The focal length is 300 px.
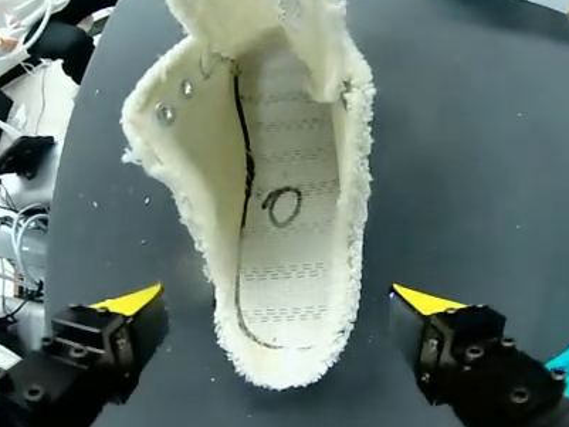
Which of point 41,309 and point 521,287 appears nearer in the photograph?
point 521,287

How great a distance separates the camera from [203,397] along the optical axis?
162 millimetres

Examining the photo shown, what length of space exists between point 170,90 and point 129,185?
117mm

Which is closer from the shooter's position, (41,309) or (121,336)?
(121,336)

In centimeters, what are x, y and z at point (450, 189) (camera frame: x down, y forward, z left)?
(-1.4, 17.8, -11.2)

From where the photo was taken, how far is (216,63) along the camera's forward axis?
5.39 inches

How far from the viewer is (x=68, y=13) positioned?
0.78 meters

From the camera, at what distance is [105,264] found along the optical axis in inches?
7.52

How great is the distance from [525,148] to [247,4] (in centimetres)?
22.6

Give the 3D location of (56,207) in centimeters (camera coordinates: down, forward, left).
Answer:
(0.0, 21.0, 20.4)

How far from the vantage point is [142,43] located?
0.815ft

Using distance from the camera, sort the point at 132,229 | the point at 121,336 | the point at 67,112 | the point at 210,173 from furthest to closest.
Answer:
the point at 67,112 > the point at 132,229 > the point at 210,173 > the point at 121,336

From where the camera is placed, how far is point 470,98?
0.633 ft

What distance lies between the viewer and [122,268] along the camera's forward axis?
7.43 inches

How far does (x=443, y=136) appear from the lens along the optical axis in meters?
0.19

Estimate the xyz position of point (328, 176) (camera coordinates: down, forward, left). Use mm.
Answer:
(-22, 179, -27)

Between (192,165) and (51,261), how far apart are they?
188 mm

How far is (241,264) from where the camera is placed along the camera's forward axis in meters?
0.17

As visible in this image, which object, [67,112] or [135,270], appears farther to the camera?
[67,112]

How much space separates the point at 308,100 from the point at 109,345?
186 mm

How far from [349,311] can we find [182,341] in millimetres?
114

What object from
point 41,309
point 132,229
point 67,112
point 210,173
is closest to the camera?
point 210,173

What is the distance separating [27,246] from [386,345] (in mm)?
1034
